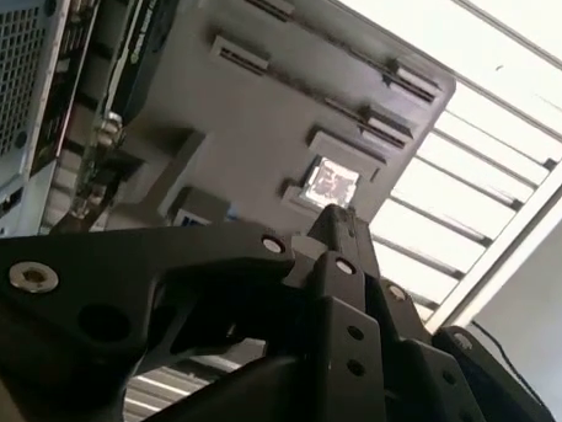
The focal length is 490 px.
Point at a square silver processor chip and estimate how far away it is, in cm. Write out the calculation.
Location: (331, 183)
Endpoints: (309, 176), (352, 195)
Size in the image = sqrt((352 - 309)^2 + (195 - 176)^2) = 47 px
True size: about 3.5 cm
Depth = focal length * true size / size in the image = 490 * 3.5 / 47 = 36.5 cm
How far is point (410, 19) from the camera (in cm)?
31.8
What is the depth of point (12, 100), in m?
0.26
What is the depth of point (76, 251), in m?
0.08
